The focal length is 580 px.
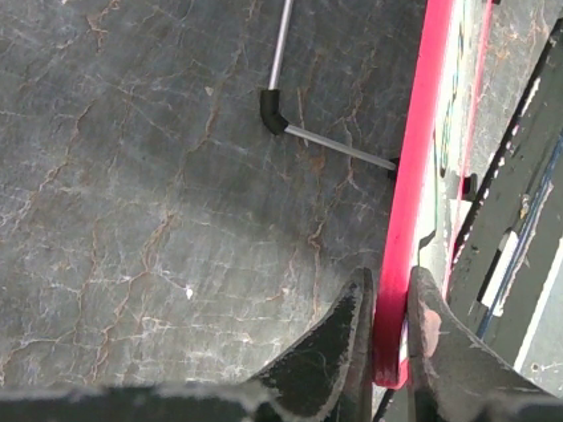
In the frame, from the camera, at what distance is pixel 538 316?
47.7 centimetres

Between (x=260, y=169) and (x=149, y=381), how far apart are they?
0.409 ft

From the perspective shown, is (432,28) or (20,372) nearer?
(432,28)

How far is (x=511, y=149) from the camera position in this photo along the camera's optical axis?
1.495 feet

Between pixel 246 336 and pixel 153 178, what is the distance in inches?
3.95

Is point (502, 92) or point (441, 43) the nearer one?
point (441, 43)

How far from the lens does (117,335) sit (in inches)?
11.59

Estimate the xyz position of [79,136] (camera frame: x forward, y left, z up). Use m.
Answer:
(0.284, 0.090, 0.034)

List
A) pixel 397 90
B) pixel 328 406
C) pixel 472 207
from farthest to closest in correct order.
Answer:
pixel 472 207 → pixel 397 90 → pixel 328 406

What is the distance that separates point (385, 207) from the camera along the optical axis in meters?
0.384

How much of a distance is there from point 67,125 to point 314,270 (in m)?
0.155

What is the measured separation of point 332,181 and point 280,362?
0.897 feet

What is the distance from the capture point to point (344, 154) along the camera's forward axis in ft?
1.193

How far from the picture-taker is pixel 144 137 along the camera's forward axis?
0.980ft

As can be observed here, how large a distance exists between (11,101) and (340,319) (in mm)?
215

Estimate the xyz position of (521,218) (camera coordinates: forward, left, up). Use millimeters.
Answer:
(464, -205, -6)

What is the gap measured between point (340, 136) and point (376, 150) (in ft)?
0.103

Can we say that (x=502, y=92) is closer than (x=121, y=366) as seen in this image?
No

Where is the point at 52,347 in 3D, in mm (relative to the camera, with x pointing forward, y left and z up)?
(280, 100, -61)

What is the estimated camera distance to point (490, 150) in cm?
44.2

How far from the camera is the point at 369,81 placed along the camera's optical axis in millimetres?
373

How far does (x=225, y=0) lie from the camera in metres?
0.319

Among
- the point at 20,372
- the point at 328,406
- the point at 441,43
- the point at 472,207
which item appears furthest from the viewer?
the point at 472,207
